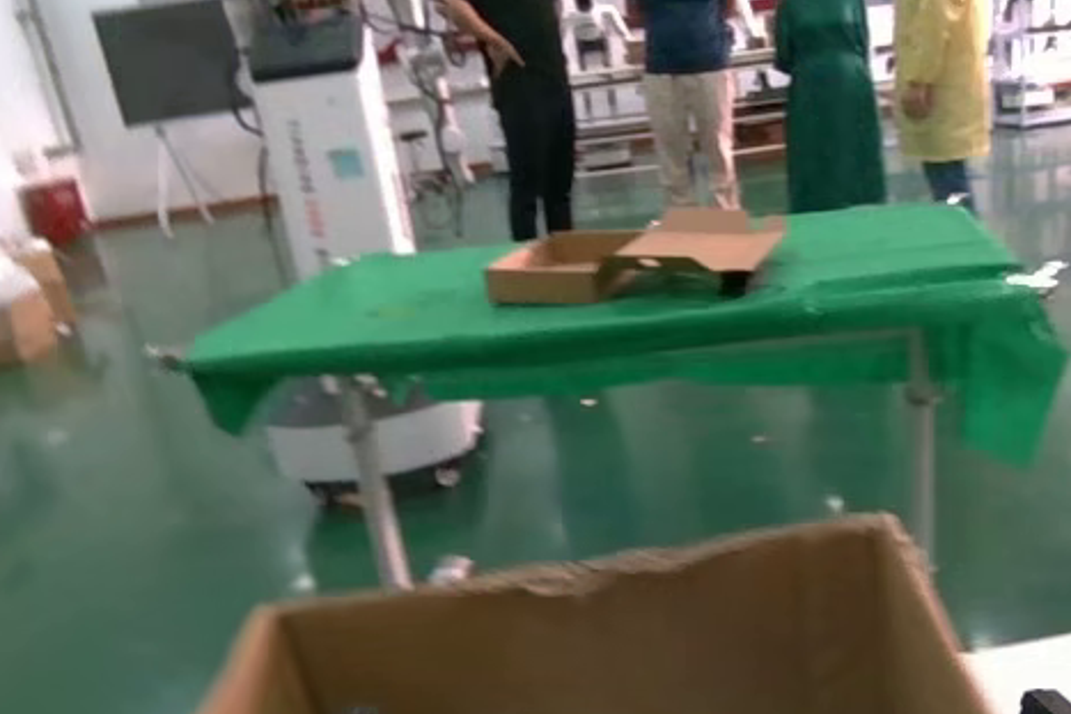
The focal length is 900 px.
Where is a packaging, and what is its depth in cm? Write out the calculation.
Pixel: (602, 269)
Endpoints: (490, 266), (776, 246)
Size in the image = sqrt((776 - 490)^2 + (266 - 246)^2) = 287 px
Real size: about 40.3 cm
Depth = focal length * real size / size in the image = 900 * 40.3 / 287 = 126.4 cm
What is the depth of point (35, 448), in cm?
285.8
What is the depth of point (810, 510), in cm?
196.4
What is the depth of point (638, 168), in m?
5.60
